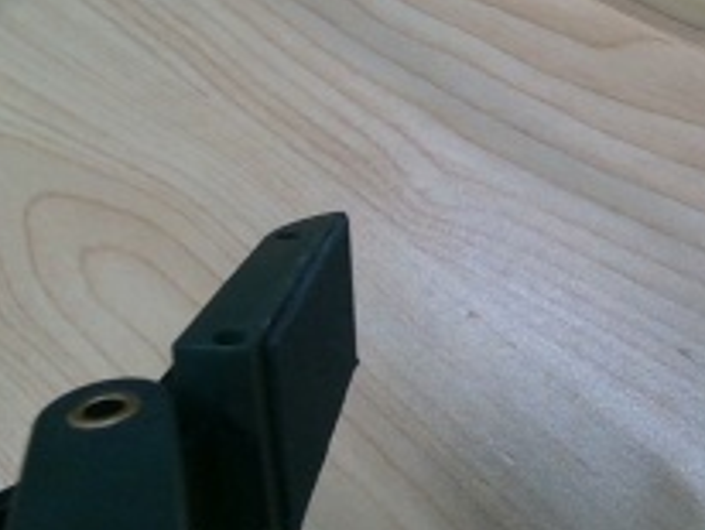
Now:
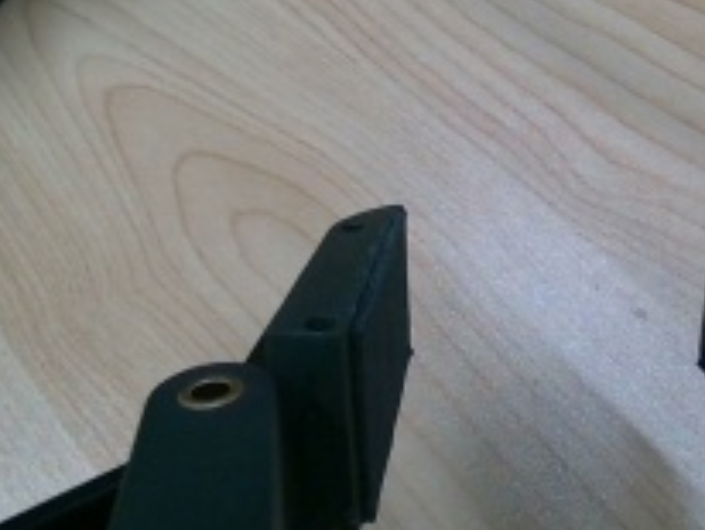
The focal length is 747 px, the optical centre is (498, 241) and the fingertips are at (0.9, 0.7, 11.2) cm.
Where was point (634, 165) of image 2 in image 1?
[471, 176]
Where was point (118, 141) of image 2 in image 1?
out of view
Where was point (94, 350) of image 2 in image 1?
out of view
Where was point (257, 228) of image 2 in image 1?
[105, 263]
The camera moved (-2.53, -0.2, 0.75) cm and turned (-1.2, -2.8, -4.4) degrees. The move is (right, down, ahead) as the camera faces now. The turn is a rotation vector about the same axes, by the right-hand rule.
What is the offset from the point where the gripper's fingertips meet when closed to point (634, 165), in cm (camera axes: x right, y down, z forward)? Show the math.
Match in image 1: (471, 176)
Lens distortion: small
Corrected for the turn = (471, 176) rotated by (1.2, 2.8, 4.4) degrees = (513, 160)
Parallax in x = 513 - 634 = -121 px
Pixels from centre = 513 - 498 = 15 px
Depth = (focal length * move right - pixels from centre * move ahead) / parallax = (747 * (-2.53) - 15 * 0.75) / (-121) = (-1889.91 - 11.25) / (-121) = -1901.16 / (-121) = 15.7 cm
Right of the camera = (x - centre x) * depth / focal length = (634 - 498) * 15.7 / 747 = 2.9 cm
Down from the camera = (y - centre y) * depth / focal length = (165 - 241) * 15.7 / 747 = -1.6 cm
From the fingertips = (right, down, depth) - fingertips = (2.9, -1.6, 15.7) - (0.9, 0.7, 11.2) = (2.0, -2.3, 4.5) cm
If I closed now, would that point be between the fingertips? no
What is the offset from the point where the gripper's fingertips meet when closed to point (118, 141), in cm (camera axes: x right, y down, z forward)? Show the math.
Match in image 1: out of view, so can't triangulate
Depth ≈ 16.3 cm
Right of the camera = (x - centre x) * depth / focal length = (118 - 498) * 16.3 / 747 = -8.3 cm
Down from the camera = (y - centre y) * depth / focal length = (141 - 241) * 16.3 / 747 = -2.2 cm
From the fingertips = (right, down, depth) - fingertips = (-8.3, -2.2, 16.3) - (0.9, 0.7, 11.2) = (-9.2, -2.9, 5.1) cm
If I closed now, would that point be between the fingertips? no
